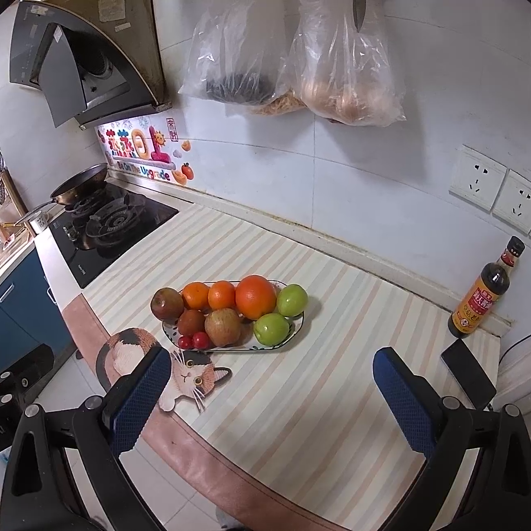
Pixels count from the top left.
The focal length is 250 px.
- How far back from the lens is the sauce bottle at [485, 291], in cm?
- 32.0 centimetres
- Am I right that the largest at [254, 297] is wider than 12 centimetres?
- nope
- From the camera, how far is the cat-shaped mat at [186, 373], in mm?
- 420 millimetres
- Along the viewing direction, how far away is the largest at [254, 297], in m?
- 0.438 metres
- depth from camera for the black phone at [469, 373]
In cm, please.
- 35.4 centimetres
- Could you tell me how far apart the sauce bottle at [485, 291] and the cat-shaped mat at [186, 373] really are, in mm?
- 559 millimetres
